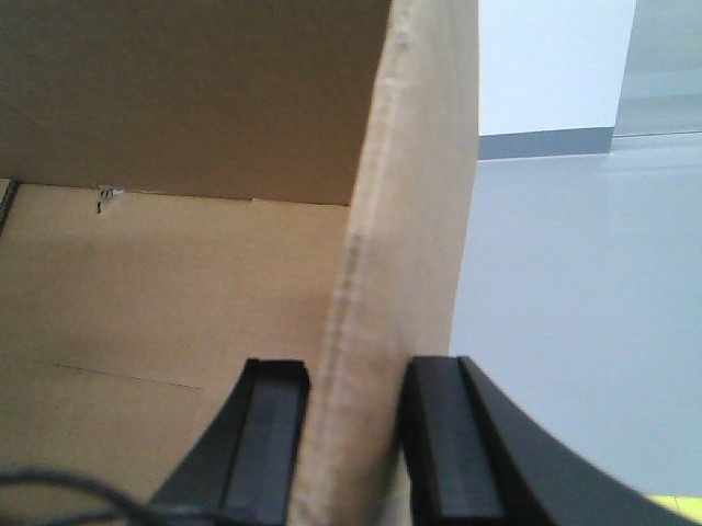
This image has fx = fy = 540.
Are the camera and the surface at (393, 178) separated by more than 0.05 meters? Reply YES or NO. YES
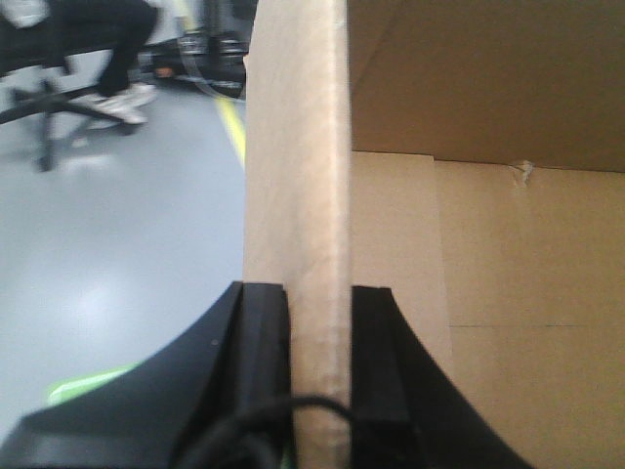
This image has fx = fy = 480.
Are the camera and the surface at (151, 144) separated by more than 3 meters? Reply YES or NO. NO
